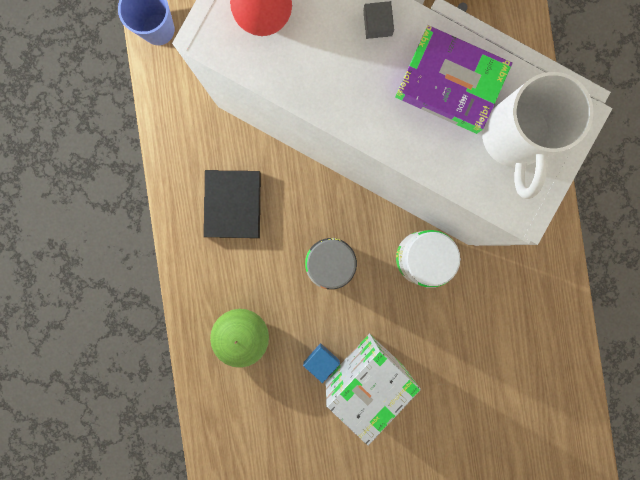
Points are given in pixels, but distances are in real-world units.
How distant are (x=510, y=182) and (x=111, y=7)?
130.3cm

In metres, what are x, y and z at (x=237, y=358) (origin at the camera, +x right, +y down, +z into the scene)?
(-0.109, 0.156, 0.878)

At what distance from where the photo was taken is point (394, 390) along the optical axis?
78.5 centimetres

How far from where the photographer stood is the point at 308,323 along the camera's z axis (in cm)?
94.6

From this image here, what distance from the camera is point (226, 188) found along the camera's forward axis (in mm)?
926

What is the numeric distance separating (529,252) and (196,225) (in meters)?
0.48

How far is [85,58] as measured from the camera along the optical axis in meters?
1.64

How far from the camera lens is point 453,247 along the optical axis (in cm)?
85.2

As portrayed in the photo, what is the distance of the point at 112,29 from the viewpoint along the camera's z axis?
164.1 cm

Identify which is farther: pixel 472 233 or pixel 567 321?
pixel 567 321

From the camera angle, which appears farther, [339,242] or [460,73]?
[339,242]

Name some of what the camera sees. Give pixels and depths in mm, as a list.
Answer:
- box [369,389]: 785 mm
- cube [321,363]: 910 mm

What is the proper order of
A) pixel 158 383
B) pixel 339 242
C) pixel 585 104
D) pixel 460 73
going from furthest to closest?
pixel 158 383 > pixel 339 242 > pixel 460 73 > pixel 585 104

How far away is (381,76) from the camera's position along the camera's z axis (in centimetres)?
67.7

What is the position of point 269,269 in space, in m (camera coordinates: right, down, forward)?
(-0.072, 0.042, 0.947)

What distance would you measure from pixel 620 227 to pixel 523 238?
109.8 cm

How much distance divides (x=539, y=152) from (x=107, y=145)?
4.221 feet

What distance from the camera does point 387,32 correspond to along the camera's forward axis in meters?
0.66
